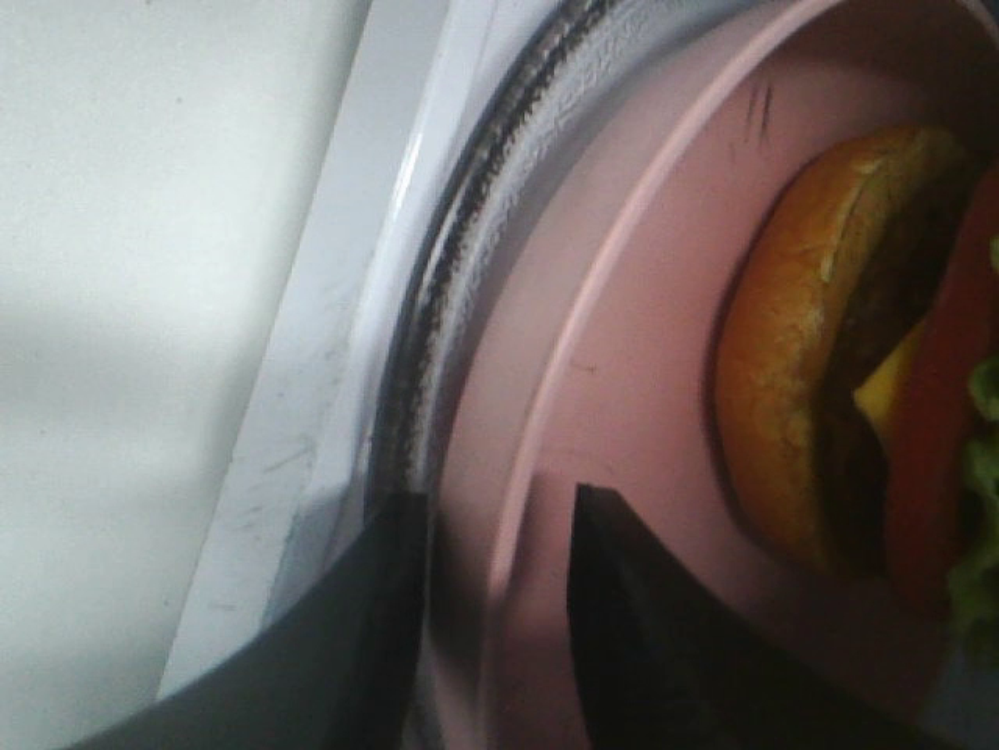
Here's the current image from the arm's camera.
**Question:** Nudging the burger sideways with fingers on its left side in the camera's view: toward the gripper or away from the gripper?
**Answer:** away from the gripper

**Question:** From the camera's view, if the gripper moved a little rightward, would the space between it and the burger get smaller or larger?
**Answer:** smaller

